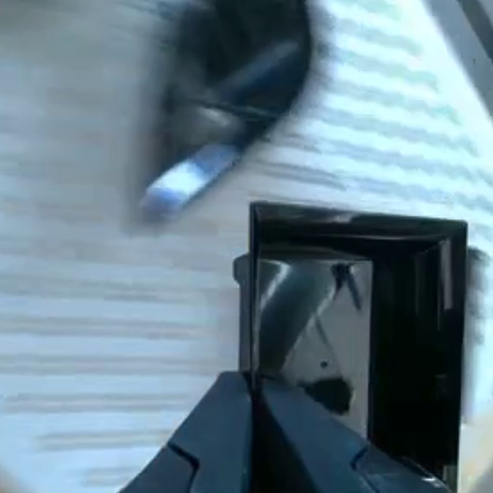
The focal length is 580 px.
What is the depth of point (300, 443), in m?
0.074
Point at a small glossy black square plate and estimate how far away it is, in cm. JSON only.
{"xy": [359, 356], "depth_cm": 12.1}
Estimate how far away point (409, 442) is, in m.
0.118
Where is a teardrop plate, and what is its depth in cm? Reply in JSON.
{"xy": [234, 63], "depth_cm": 18.2}
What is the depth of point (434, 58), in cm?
22.8
